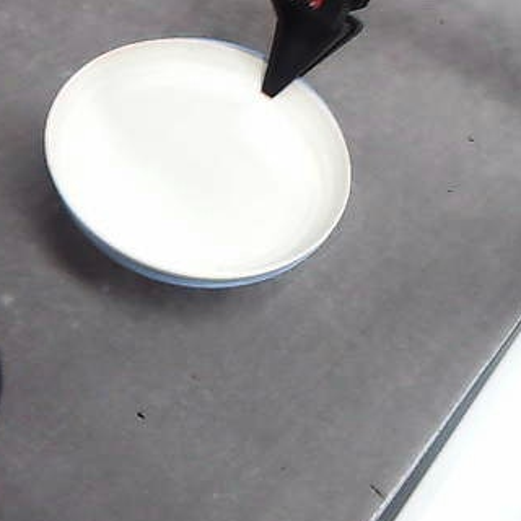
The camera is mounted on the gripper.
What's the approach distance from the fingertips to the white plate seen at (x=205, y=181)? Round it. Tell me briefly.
Still 41 centimeters.
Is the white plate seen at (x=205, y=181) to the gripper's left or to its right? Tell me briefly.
Pretty sure it's left.
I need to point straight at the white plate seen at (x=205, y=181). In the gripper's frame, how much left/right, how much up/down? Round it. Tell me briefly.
Shift 5 centimeters to the left and 12 centimeters down.
